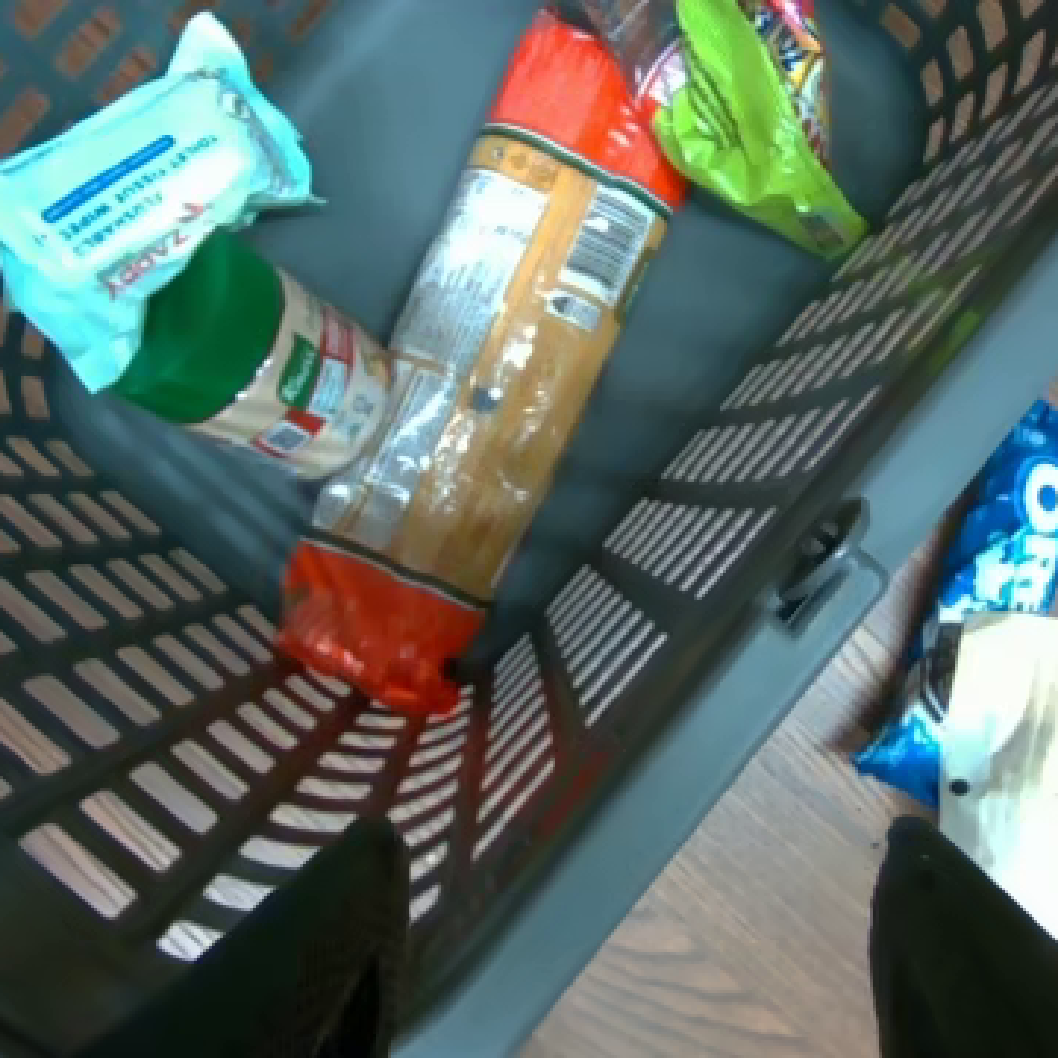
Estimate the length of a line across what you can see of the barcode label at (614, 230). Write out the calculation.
Actual size ≈ 4.3 cm
Endpoints: (588, 293), (630, 195)
Size in the image = √((630 − 588)² + (293 − 195)²) = 107 px
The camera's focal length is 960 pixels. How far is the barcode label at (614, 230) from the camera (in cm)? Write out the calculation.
Depth = focal length × actual size / size in the image = 960 × 4.3 / 107 = 38.6 cm
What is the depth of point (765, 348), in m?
0.407
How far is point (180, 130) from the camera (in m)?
0.315
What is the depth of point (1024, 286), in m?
0.173
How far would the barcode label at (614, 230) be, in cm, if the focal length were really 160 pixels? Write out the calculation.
Depth = focal length × actual size / size in the image = 160 × 4.3 / 107 = 6.4 cm
